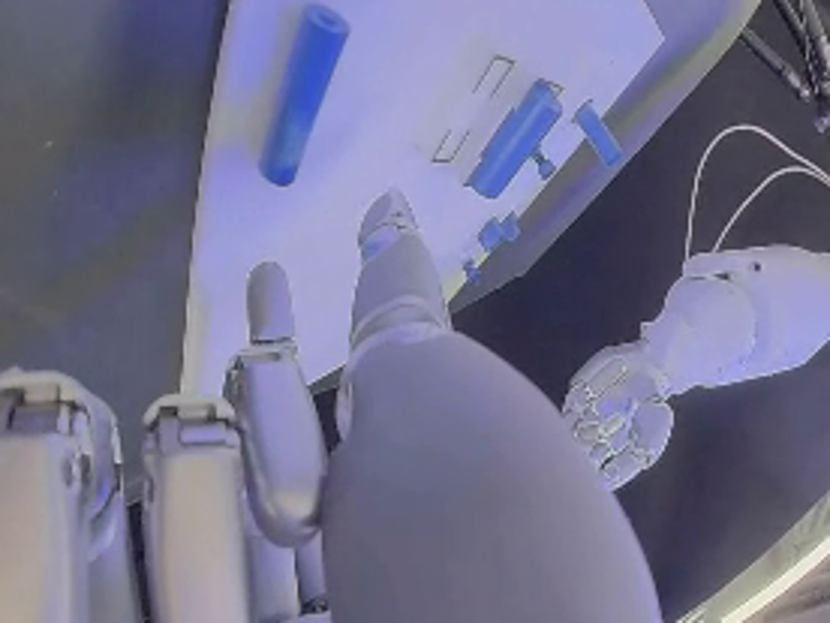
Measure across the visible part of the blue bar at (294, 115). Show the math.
Physical size ≈ 4.9 cm
Opposite edges: (272, 183), (330, 9)
Size in pixels = sqrt((330 - 272)^2 + (183 - 9)^2) = 183 px
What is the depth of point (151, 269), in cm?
14.9
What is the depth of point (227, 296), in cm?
19.3
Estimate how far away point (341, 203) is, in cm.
19.4
